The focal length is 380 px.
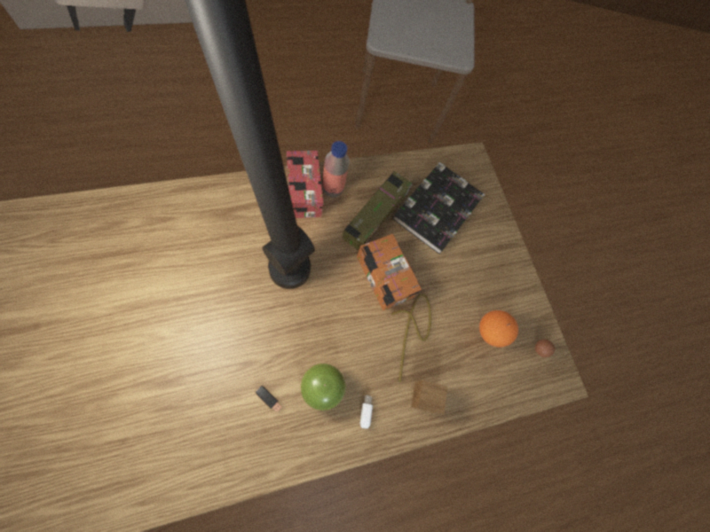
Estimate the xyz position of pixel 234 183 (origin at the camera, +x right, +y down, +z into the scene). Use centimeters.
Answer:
(-26.4, -18.0, 83.5)

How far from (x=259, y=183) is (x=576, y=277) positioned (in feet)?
5.71

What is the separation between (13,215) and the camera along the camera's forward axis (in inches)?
29.24

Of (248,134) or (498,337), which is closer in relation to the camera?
(248,134)

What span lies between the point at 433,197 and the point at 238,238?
1.458 ft

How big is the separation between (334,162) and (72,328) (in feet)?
1.87

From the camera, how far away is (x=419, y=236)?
33.33 inches

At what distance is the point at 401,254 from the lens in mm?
764

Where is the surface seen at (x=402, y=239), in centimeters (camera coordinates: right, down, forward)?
(10.6, -5.8, 84.5)

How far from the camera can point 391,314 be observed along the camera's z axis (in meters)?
0.78

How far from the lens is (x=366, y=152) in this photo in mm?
1858

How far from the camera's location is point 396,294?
2.404 feet

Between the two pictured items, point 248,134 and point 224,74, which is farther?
point 248,134

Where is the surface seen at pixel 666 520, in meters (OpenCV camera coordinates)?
(1.199, 0.977, 1.461)

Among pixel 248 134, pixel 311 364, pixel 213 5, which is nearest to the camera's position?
pixel 213 5

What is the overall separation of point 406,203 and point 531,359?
16.75 inches

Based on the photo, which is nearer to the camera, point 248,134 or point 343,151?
point 248,134

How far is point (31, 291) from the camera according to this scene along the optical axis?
0.70 m

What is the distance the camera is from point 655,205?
2004 mm

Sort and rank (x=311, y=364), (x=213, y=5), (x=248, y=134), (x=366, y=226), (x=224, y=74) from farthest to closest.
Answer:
(x=366, y=226) → (x=311, y=364) → (x=248, y=134) → (x=224, y=74) → (x=213, y=5)

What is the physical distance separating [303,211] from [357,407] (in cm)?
40.6

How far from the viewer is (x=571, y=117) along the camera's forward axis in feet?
7.02

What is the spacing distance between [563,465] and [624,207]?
52.05 inches
